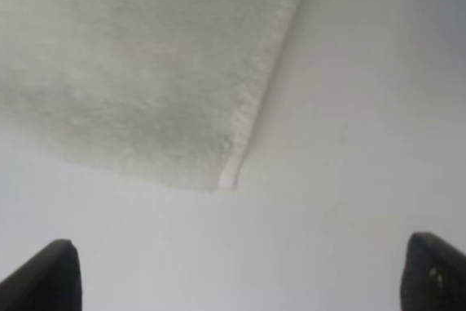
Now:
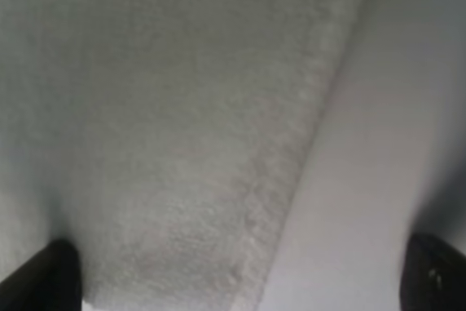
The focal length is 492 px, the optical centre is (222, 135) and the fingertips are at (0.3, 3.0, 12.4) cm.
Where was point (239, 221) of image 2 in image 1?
[232, 101]
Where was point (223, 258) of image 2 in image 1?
[219, 128]
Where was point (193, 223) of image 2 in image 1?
[197, 98]
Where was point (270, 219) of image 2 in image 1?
[254, 97]
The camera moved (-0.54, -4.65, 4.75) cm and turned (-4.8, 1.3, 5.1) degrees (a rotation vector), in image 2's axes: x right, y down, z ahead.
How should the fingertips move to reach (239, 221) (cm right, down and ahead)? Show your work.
Match in image 1: (232, 101)
Lens distortion: small
Corrected for the turn = (232, 101) rotated by (4.8, -1.3, -5.1) degrees = (216, 59)
Disparity in y = 59 - 221 = -162 px
Pixels from centre = 59 - 135 = -76 px
Depth = (focal length · move down - pixels from centre · move ahead) / disparity = (492 · (-4.65) - (-76) · 4.75) / (-162) = (-2287.8 - (-361)) / (-162) = -1926.8 / (-162) = 11.9 cm
Right of the camera = (x - centre x) · depth / focal length = (239 - 222) · 11.9 / 492 = 0.4 cm
Down from the camera = (y - centre y) · depth / focal length = (221 - 135) · 11.9 / 492 = 2.1 cm
From the fingertips = (right, down, depth) - fingertips = (0.4, 2.1, 11.9) - (0.3, 3.0, 12.4) = (0.1, -0.9, -0.5) cm
Between the fingers? maybe
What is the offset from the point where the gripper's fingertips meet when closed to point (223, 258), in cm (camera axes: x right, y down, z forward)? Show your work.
Match in image 1: (219, 128)
Lens distortion: small
Corrected for the turn = (219, 128) rotated by (4.8, -1.3, -5.1) degrees = (205, 87)
Disparity in y = 87 - 258 = -171 px
Pixels from centre = 87 - 135 = -48 px
Depth = (focal length · move down - pixels from centre · move ahead) / disparity = (492 · (-4.65) - (-48) · 4.75) / (-171) = (-2287.8 - (-228)) / (-171) = -2059.8 / (-171) = 12.0 cm
Right of the camera = (x - centre x) · depth / focal length = (223 - 222) · 12.0 / 492 = 0.0 cm
Down from the camera = (y - centre y) · depth / focal length = (258 - 135) · 12.0 / 492 = 3.0 cm
From the fingertips = (right, down, depth) - fingertips = (0.0, 3.0, 12.0) - (0.3, 3.0, 12.4) = (-0.3, 0.0, -0.4) cm
Between the fingers? yes
